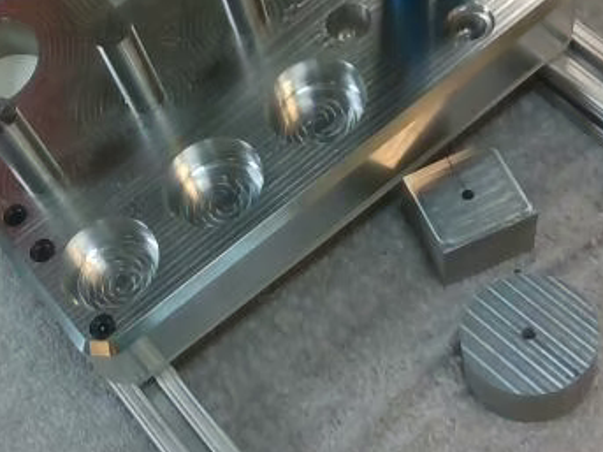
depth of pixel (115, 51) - 41.3 centimeters.
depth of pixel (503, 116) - 48.2 centimeters.
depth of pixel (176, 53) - 45.7 centimeters.
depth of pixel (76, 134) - 44.5 centimeters.
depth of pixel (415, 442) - 41.5 centimeters.
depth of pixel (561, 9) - 44.6 centimeters.
